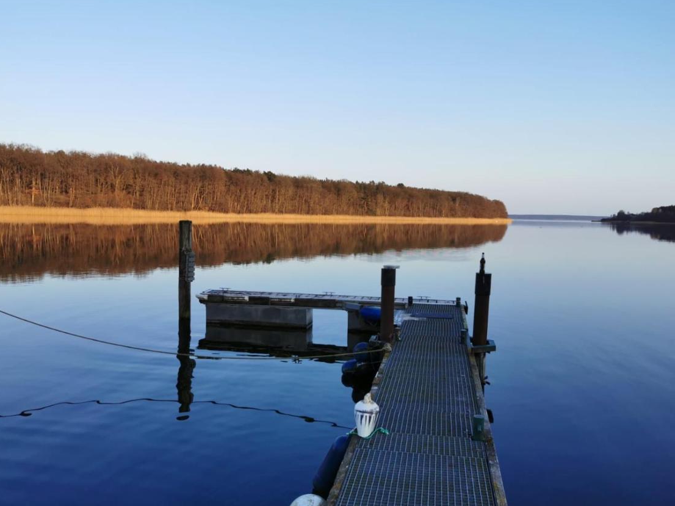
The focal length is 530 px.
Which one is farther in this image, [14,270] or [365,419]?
[14,270]

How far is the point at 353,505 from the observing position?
22.2 feet

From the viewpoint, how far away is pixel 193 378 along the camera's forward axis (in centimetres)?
1475

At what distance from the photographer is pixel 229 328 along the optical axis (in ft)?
67.2

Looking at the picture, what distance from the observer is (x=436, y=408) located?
1024cm

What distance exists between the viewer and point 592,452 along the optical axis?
10911 millimetres

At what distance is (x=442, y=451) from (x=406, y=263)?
3684 cm

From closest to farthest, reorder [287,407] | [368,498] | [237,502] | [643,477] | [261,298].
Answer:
[368,498] < [237,502] < [643,477] < [287,407] < [261,298]

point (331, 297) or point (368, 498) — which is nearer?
point (368, 498)

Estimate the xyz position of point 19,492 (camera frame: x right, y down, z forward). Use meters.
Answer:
(-5.02, 3.77, 8.40)

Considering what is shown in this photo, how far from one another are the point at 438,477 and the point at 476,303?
25.2ft

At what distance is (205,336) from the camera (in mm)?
19988

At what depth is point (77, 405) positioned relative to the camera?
40.1 ft

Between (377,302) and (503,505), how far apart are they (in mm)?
13742

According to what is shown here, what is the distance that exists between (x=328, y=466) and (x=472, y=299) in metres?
21.2

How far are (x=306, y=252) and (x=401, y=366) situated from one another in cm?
3796

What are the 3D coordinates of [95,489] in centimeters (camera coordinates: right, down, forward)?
(-394, 385, 868)

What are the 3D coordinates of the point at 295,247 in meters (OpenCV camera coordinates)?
(-4.36, -0.55, 55.65)

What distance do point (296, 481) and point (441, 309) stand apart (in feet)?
39.7

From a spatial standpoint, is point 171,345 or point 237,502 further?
point 171,345

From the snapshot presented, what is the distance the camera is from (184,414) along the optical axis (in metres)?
12.1

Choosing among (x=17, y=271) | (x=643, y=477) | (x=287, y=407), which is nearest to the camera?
(x=643, y=477)

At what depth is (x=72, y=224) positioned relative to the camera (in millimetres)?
72498
